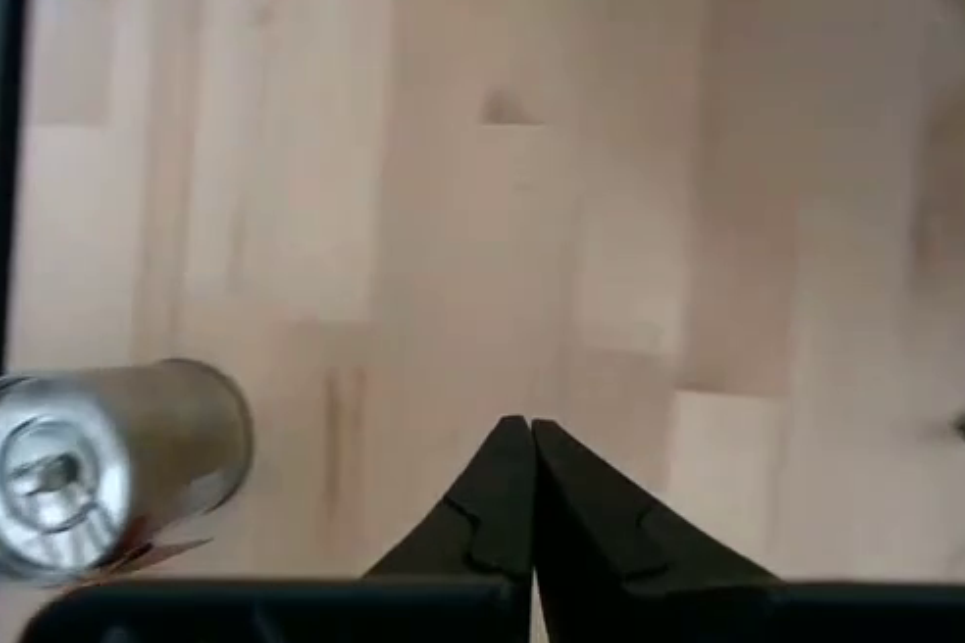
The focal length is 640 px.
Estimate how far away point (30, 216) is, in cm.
32.0
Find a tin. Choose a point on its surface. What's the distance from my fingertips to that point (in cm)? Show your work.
Where the fingertips would meet: pixel (537, 449), depth ≈ 10.9 cm
Tin: pixel (97, 461), depth ≈ 22.1 cm
Ahead = object depth - fingertip depth = 22.1 - 10.9 = 11.2 cm
Right of the fingertips ≈ -14.2 cm
Down from the fingertips ≈ 2.4 cm
Straight-line distance = √(ahead² + right² + down²) = √(11.2² + (-14.2)² + 2.4²) = 18.2 cm
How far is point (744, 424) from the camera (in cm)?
27.9
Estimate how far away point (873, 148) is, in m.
0.272
